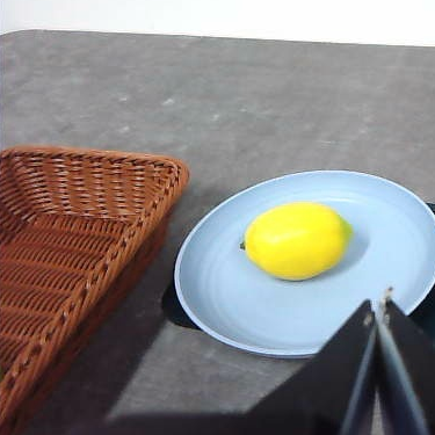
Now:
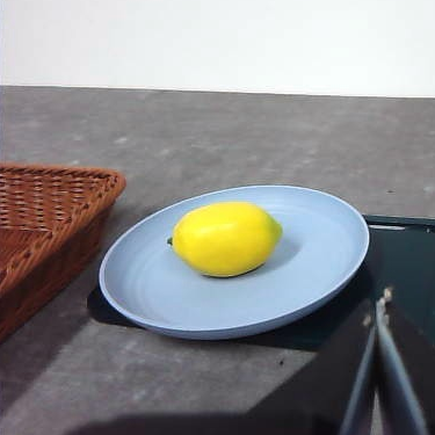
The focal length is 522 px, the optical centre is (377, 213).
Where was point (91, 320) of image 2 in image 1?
[168, 323]
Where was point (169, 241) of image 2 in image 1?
[242, 246]
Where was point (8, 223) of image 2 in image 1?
[70, 208]
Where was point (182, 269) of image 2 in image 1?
[253, 268]
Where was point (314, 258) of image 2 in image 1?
[385, 257]
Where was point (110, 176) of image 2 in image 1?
[173, 167]
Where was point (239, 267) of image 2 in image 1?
[312, 270]
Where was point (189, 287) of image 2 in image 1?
[262, 289]
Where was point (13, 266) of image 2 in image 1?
[92, 281]
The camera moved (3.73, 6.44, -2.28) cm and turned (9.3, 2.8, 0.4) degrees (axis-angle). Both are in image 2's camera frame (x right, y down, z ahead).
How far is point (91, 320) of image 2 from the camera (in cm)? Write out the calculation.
In image 1: (168, 323)
Lens distortion: small
Without the rotation = (168, 323) rotated by (-9.3, -2.8, -0.4) degrees = (127, 421)
Disparity in y = 421 - 320 = 101 px
Pixels from centre = 421 - 213 = 208 px
Depth = (focal length * move down - pixels from centre * move ahead) / disparity = (522 * 6.44 - 208 * (-2.28)) / 101 = (3361.68 - (-474.24)) / 101 = 3835.92 / 101 = 38.0 cm
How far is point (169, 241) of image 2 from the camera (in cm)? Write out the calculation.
In image 1: (242, 246)
Lens distortion: small
Without the rotation = (242, 246) rotated by (-9.3, -2.8, -0.4) degrees = (211, 335)
Disparity in y = 335 - 241 = 94 px
Pixels from centre = 335 - 213 = 122 px
Depth = (focal length * move down - pixels from centre * move ahead) / disparity = (522 * 6.44 - 122 * (-2.28)) / 94 = (3361.68 - (-278.16)) / 94 = 3639.84 / 94 = 38.7 cm
